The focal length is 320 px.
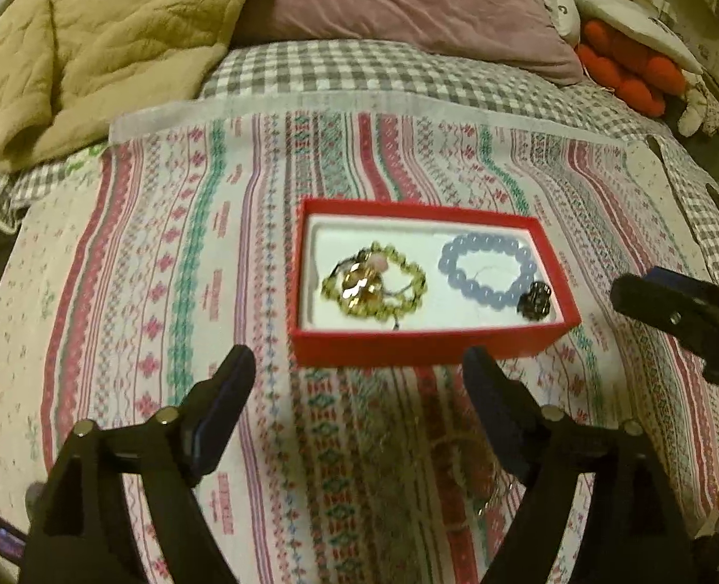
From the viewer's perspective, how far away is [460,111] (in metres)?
0.324

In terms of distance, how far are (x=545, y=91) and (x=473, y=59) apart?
6.27 inches

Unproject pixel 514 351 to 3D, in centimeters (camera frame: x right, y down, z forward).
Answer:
(10.5, 4.2, 19.5)

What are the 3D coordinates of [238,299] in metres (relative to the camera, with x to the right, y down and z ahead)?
(-0.082, 0.006, 0.205)

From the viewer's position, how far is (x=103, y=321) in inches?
7.72

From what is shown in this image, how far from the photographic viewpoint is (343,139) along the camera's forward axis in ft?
0.995

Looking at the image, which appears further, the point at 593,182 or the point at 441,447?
the point at 593,182

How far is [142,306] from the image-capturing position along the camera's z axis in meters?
0.194

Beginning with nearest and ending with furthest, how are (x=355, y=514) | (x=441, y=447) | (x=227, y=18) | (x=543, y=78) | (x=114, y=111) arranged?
(x=355, y=514) < (x=441, y=447) < (x=114, y=111) < (x=227, y=18) < (x=543, y=78)

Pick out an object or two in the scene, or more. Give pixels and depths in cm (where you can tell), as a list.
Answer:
- green bead bracelet [371, 286]
- cloth [174, 273]: 20.9 cm
- box [422, 348]: 16.9 cm

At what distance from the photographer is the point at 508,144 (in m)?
0.334

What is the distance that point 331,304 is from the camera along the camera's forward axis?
0.176 meters

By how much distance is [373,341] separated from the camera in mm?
156

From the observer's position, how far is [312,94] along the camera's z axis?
0.959ft

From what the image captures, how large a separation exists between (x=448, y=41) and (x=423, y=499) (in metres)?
0.661

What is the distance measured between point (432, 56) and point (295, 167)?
0.359m

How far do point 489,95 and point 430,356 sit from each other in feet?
1.258

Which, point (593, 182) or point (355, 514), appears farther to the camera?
point (593, 182)
